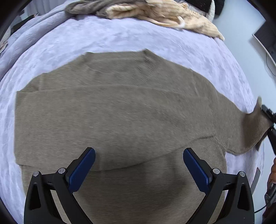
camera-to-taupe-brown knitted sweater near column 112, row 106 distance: 15.7 cm
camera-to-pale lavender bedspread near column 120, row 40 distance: 19.7 cm
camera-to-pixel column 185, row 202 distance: 12.3 cm
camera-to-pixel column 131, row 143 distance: 14.6 cm
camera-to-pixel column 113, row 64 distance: 17.6 cm
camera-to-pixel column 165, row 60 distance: 19.5 cm
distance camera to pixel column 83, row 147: 13.1 cm
